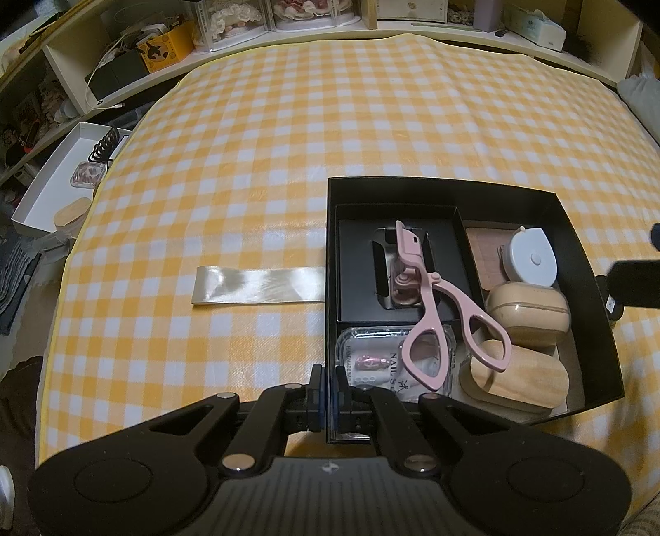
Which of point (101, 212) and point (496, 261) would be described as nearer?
point (496, 261)

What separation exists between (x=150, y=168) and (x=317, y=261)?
0.265m

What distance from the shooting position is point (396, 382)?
181mm

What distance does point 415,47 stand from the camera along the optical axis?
0.382m

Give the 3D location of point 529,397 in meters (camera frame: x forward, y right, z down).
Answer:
(0.172, 0.137, 0.066)

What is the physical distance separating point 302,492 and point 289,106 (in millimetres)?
418

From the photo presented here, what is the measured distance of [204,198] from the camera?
0.953 ft

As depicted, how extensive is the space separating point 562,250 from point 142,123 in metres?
0.587

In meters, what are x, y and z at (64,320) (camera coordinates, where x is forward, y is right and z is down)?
(0.244, -0.286, 0.021)

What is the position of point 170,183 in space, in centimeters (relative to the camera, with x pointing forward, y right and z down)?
(30.4, -18.1, -13.7)

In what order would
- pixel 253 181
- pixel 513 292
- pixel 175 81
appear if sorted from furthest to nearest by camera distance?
pixel 175 81 > pixel 253 181 > pixel 513 292

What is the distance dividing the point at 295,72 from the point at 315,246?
0.335 metres

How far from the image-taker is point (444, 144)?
30.2 centimetres

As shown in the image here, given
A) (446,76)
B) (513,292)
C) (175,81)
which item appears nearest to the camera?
(513,292)

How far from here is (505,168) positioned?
288 millimetres

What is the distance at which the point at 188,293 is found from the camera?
0.817ft

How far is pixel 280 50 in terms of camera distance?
1.377 feet

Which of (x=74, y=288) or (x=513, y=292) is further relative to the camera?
(x=74, y=288)

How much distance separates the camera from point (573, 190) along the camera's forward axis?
27.2 centimetres

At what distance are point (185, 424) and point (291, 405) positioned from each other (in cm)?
3.9

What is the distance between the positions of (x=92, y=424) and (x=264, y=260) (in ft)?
0.736

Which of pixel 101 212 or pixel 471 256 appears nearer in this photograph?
pixel 471 256

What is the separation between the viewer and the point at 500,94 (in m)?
0.343
